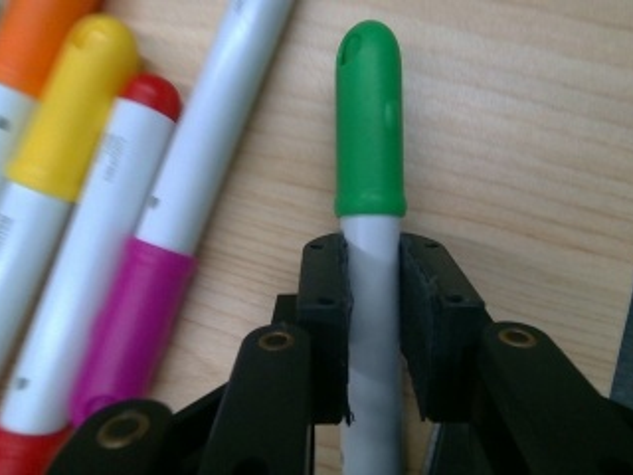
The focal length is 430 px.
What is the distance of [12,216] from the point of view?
0.105 meters

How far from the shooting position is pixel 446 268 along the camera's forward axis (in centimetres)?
7.7

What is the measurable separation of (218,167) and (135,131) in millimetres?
21

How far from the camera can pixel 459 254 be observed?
114 mm

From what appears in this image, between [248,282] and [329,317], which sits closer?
[329,317]

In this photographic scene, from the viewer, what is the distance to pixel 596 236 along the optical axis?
0.113 meters

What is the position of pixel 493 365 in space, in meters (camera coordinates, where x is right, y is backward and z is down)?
(0.026, -0.062, 0.019)

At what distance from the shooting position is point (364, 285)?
0.086m

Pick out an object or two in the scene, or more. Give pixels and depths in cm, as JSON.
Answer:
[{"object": "green marker", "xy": [368, 127], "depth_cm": 8.5}]

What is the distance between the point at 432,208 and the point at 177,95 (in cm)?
7.3

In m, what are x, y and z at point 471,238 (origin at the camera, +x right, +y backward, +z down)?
(0.042, -0.115, 0.000)

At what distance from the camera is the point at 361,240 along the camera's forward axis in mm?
86

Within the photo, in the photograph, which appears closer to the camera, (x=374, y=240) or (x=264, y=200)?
(x=374, y=240)

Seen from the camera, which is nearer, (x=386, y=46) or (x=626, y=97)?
(x=386, y=46)

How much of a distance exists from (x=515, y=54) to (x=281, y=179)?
0.243ft

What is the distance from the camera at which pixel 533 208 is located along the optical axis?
0.114 m

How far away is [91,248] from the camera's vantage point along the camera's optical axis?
10.4cm

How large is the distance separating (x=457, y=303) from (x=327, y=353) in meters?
0.023
